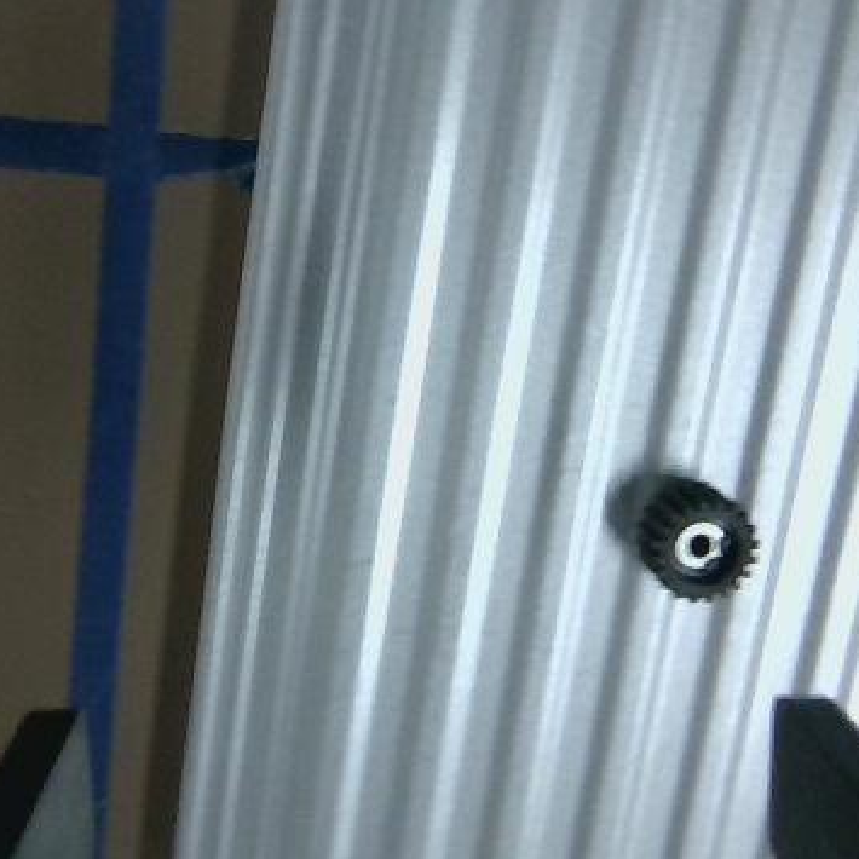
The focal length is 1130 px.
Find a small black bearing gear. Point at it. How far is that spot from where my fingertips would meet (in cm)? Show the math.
Where the fingertips would meet: pixel (421, 729), depth ~ 16.0 cm
Small black bearing gear: pixel (698, 531), depth ~ 22.0 cm
Ahead = object depth - fingertip depth = 22.0 - 16.0 = 6.0 cm
Right of the fingertips ~ 5.8 cm
Down from the fingertips ~ -1.7 cm
Total distance = sqrt(ahead**2 + right**2 + down**2) = sqrt(6.0**2 + 5.8**2 + (-1.7)**2) = 8.5 cm
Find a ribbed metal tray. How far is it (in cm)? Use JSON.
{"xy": [685, 124], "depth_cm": 21.7}
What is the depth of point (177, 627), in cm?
23.3
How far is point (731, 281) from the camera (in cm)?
22.2
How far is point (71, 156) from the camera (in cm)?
21.7
